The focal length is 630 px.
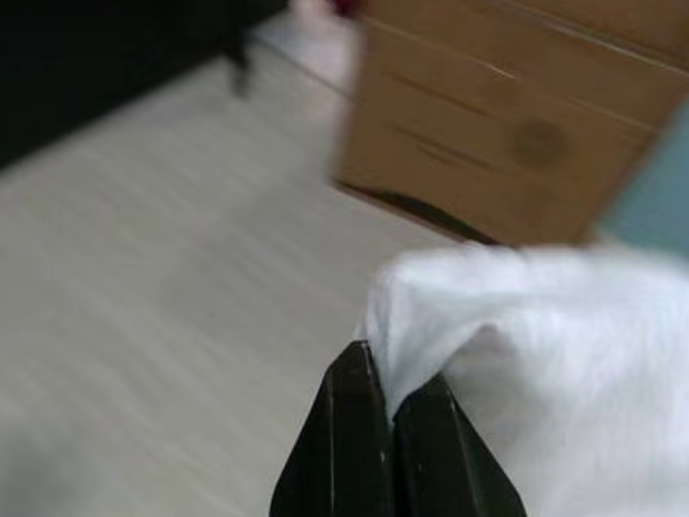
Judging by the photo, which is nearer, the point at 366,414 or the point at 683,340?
the point at 366,414

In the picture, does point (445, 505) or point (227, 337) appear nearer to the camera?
point (445, 505)

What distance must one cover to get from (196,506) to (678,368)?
747 mm

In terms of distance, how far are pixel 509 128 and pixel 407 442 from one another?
84.5 cm

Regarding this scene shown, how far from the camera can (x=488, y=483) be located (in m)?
0.071

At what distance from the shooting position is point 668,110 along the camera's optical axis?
2.581 feet

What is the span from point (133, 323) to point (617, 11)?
79.3 centimetres

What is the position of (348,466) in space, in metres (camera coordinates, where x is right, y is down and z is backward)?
(0.000, 0.023, -0.070)

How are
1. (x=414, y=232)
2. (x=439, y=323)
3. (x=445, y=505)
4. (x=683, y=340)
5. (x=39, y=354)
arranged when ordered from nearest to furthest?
(x=445, y=505)
(x=439, y=323)
(x=683, y=340)
(x=39, y=354)
(x=414, y=232)

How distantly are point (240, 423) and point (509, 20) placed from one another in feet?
2.000

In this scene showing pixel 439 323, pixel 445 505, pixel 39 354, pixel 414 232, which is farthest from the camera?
pixel 414 232

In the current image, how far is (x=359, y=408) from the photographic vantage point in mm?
78

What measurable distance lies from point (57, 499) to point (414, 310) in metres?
0.810

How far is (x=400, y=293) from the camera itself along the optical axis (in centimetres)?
9.3

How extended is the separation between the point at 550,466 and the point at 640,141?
806 mm

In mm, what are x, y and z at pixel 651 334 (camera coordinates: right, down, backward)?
(55, 14, -115)

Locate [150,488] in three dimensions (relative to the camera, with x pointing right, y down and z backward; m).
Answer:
(-0.242, 0.287, -0.767)

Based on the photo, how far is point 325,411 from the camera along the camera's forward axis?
78 millimetres

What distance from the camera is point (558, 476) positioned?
0.349 feet

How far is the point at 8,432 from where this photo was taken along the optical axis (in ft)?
2.562

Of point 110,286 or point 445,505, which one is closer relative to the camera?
point 445,505

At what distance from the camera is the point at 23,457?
0.769m

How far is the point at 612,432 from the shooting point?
0.364 ft
